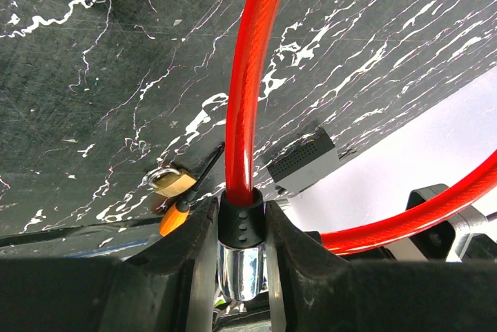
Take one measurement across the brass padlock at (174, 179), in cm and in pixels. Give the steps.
Physical size: about 3.9 cm
Edge pixels: (152, 187), (190, 175)
Apparent size = sqrt((190 - 152)^2 + (187 - 175)^2) = 40 px
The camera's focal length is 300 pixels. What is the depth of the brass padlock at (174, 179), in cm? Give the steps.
Distance from the camera = focal length * physical size / apparent size = 300 * 3.9 / 40 = 29.2 cm
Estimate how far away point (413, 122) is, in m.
0.65
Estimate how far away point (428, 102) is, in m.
0.56
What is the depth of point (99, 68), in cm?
15.4
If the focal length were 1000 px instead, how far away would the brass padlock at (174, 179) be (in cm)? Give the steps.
Distance from the camera = focal length * physical size / apparent size = 1000 * 3.9 / 40 = 97.5 cm
